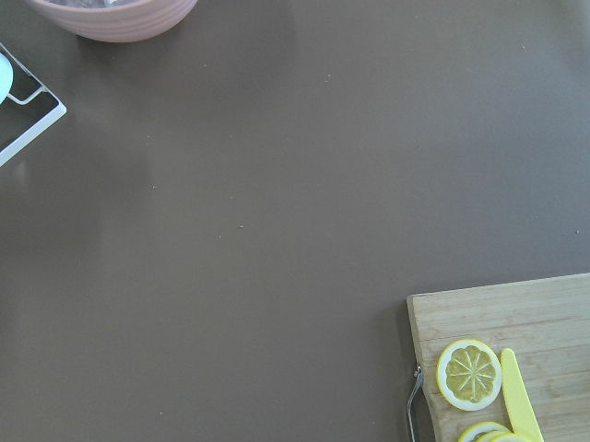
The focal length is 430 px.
Of the two, the point at (442, 174) and the point at (159, 389), the farther is the point at (442, 174).
The point at (187, 92) lies at roughly 43.6 centimeters from the camera.
In this image, the depth of the point at (372, 114) is roughly 44.6 centimeters.
Seen from the camera, the point at (319, 232) lies at a depth of 41.2 centimeters.
From where the picture was taken, the point at (480, 317) is about 38.7 centimeters away.
From the viewpoint of this photo, the point at (286, 202) is 41.6 centimeters away.
